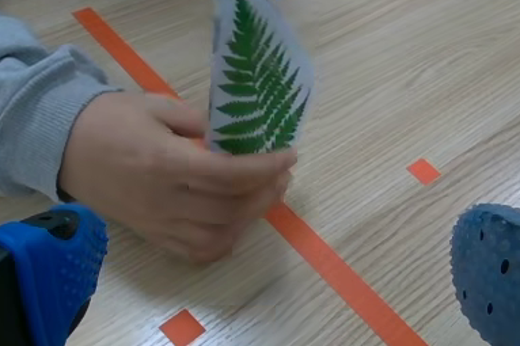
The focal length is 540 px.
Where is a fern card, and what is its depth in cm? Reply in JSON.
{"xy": [264, 111], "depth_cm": 28.2}
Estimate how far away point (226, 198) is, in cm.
29.3
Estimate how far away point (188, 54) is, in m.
0.46
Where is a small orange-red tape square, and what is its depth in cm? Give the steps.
Location: (182, 329)
Opposite edges: (172, 316), (193, 341)
Span in the image = √((193 − 172)² + (341 − 316)²) = 33 px
True span ≈ 2.0 cm
Depth = focal length × true span / span in the image = 540 × 2.0 / 33 = 32.7 cm
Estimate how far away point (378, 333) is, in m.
0.32
